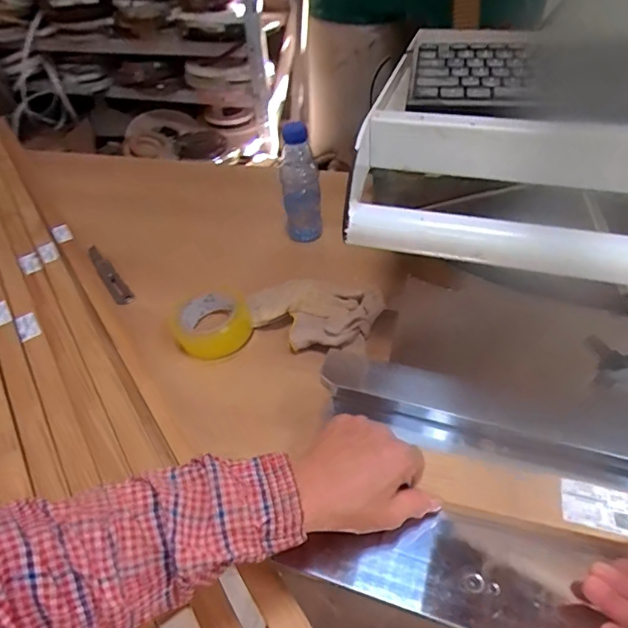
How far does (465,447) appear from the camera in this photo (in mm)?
492

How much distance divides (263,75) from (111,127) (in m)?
0.870

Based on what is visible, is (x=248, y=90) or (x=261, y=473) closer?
(x=261, y=473)

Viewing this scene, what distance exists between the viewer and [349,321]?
2.210 feet

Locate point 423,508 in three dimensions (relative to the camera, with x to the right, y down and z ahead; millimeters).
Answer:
(93, 166, 408)

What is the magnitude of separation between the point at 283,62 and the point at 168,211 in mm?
1831

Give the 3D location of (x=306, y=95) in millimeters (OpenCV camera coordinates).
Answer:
(-39, -1102, 2406)

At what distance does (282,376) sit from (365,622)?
2.638ft

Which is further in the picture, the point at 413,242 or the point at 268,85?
the point at 268,85

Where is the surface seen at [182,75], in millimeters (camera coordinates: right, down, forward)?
(-608, -1101, 2208)

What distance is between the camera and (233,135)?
257.9 centimetres

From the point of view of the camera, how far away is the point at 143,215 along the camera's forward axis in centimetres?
103.5

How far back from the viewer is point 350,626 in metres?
1.131

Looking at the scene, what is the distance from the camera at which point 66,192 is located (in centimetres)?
107.5

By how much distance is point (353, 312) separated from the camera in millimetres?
701

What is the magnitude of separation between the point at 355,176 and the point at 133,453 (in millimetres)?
666

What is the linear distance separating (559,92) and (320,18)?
1802 millimetres

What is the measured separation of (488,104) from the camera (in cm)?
43.5

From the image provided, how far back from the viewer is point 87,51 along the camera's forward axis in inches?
80.33

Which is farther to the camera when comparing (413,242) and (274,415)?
(274,415)

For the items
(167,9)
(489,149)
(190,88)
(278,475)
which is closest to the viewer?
(278,475)

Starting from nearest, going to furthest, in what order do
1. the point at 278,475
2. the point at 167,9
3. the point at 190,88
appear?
the point at 278,475, the point at 167,9, the point at 190,88

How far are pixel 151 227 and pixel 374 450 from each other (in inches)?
33.37
